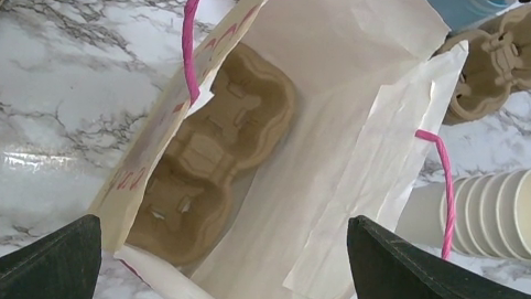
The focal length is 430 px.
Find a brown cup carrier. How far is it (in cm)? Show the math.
Location: (516, 55)
Opposite edges: (479, 28), (509, 95)
Size in the image = sqrt((509 - 479)^2 + (95 - 28)^2) = 73 px
Real size: about 9.4 cm
Distance from the camera = focal length * real size / size in the image = 430 * 9.4 / 73 = 55.4 cm
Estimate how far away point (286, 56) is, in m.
0.377
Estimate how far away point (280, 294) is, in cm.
26.1
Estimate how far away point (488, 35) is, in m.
0.541
